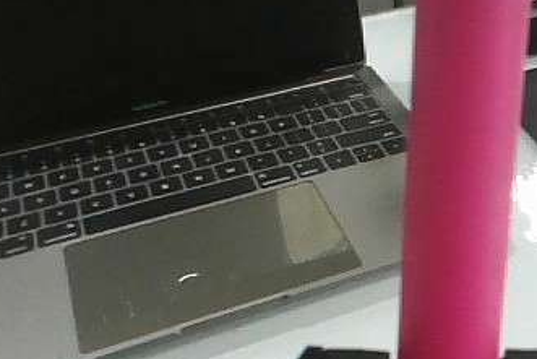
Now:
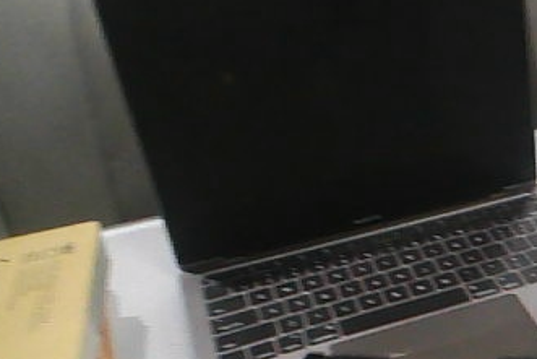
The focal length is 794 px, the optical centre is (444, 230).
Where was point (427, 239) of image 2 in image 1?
[218, 126]
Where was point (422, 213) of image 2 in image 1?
[218, 98]
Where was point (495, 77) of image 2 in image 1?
out of view
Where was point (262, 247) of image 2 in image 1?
[9, 139]
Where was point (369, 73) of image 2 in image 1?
out of view
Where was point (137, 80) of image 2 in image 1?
out of view
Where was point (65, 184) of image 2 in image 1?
out of view
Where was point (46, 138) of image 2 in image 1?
out of view
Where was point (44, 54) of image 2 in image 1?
out of view
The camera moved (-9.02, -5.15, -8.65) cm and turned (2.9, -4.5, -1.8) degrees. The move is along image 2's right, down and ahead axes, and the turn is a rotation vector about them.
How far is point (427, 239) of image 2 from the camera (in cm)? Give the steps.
Same point in image 1: (218, 126)
Lens distortion: small
With the camera's turn undone = (218, 126) rotated by (-2.9, 4.5, 1.8) degrees = (288, 162)
Disparity in x = 288 - 427 = -139 px
Pixels from centre = 288 - 444 = -156 px
Depth = (focal length × move right - pixels from centre × move ahead) / disparity = (794 × (-9.02) - (-156) × (-8.65)) / (-139) = (-7161.88 - 1349.4) / (-139) = -8511.28 / (-139) = 61.2 cm
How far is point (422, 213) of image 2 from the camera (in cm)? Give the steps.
Same point in image 1: (218, 98)
Lens distortion: small
With the camera's turn undone = (218, 98) rotated by (-2.9, 4.5, 1.8) degrees = (289, 135)
Disparity in x = 289 - 422 = -133 px
Pixels from centre = 289 - 444 = -155 px
Depth = (focal length × move right - pixels from centre × move ahead) / disparity = (794 × (-9.02) - (-155) × (-8.65)) / (-133) = (-7161.88 - 1340.75) / (-133) = -8502.63 / (-133) = 63.9 cm
